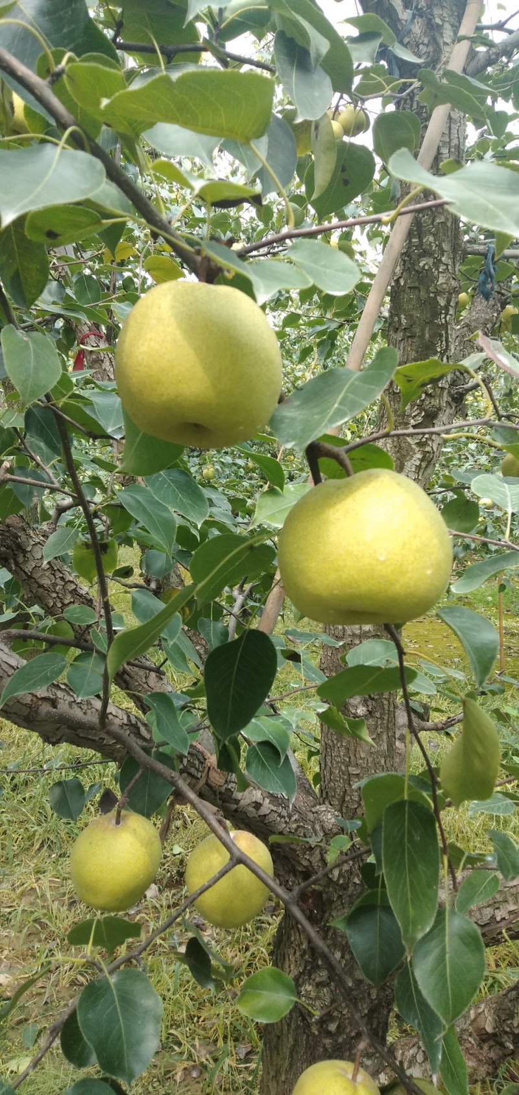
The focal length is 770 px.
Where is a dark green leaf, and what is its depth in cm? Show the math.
Location: (410, 866)
Endpoints: (407, 799), (412, 948)
Span in the image = √((412 − 407)² + (948 − 799)²) = 149 px
Actual span ≈ 9.3 cm
Distance from the camera = focal length × actual span ÷ span in the image = 770 × 9.3 ÷ 149 = 48.1 cm
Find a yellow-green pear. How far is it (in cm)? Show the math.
Location: (366, 551)
Endpoints: (280, 559), (449, 542)
Span in the image = √((449 − 280)² + (559 − 542)²) = 170 px
Actual span ≈ 8.6 cm
Distance from the camera = focal length × actual span ÷ span in the image = 770 × 8.6 ÷ 170 = 39.0 cm
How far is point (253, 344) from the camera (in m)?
0.371
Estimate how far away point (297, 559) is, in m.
0.401
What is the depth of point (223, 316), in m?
0.369
